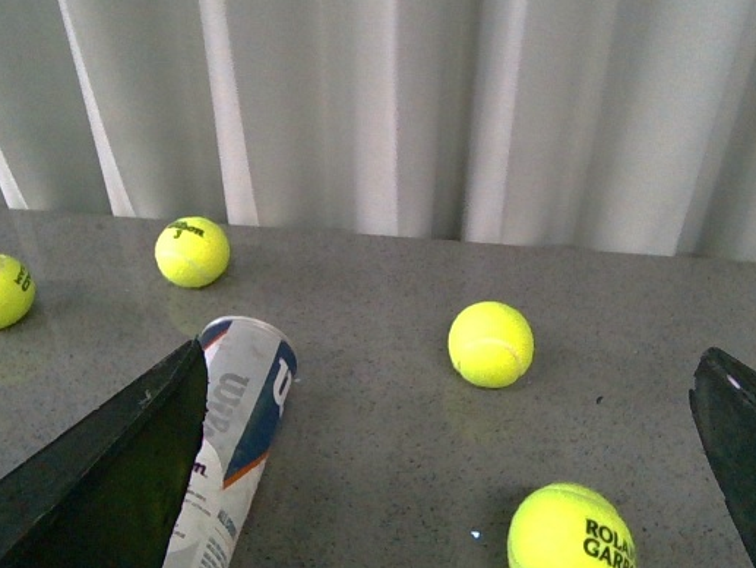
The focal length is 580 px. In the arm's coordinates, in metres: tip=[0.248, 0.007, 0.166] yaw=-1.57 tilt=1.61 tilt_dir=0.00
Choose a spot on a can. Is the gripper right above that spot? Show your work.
Can: at (250, 357)
Where the gripper would land: below the image
Gap right in the image ≈ -0.107 m
Gap up in the image ≈ 0.226 m
Image right, in the arm's axes = (cos(yaw), sin(yaw)) = (cos(-1.57), sin(-1.57)) = (0.001, -1.000)
Image up, in the arm's axes = (-sin(yaw), cos(yaw)) = (1.000, 0.001)
Move = gap right × image right + gap up × image up = -0.107 × (0.001, -1.000) + 0.226 × (1.000, 0.001) = (0.226, 0.107) m
Goal = tip + move = (0.248, 0.007) + (0.226, 0.107) = (0.474, 0.114) m
Distance to move = √(0.226² + 0.107²) = 0.250 m
Lined up (within 0.02 m)? 0.250 ≥ 0.02, so no
